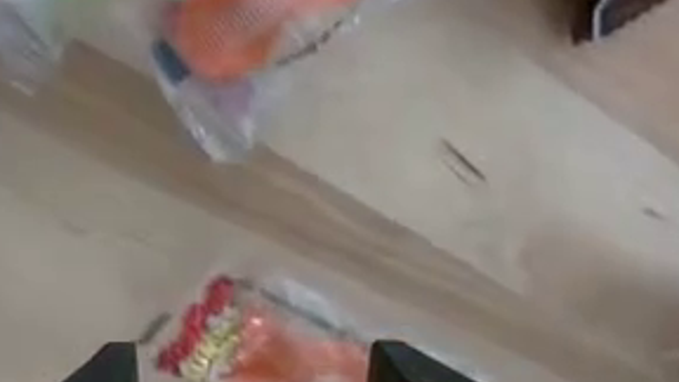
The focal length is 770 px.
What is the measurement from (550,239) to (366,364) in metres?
0.051

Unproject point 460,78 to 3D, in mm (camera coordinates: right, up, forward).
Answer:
(25, 23, 173)

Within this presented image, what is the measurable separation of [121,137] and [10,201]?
2.6cm

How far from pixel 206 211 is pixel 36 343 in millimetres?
46

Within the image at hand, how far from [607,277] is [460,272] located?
0.124ft

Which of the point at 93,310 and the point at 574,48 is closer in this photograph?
the point at 93,310

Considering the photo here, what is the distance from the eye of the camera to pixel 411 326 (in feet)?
0.592

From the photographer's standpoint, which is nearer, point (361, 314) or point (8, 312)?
point (8, 312)

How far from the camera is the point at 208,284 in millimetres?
163

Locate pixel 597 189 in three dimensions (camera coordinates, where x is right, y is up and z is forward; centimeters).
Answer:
(5.8, 0.0, 18.9)

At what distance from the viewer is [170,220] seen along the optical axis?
15.8cm

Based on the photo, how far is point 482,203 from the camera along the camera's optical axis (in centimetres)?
18.0

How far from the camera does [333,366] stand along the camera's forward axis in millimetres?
176

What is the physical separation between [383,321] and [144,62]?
0.078 meters

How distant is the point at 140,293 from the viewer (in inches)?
6.23

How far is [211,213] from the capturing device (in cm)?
16.0

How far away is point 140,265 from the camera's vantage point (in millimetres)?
157

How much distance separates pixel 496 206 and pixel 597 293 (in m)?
0.036

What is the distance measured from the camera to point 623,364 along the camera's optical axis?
20.1cm

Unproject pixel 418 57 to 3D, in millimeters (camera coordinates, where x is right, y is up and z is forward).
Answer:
(16, 28, 169)

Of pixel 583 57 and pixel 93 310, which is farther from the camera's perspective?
pixel 583 57
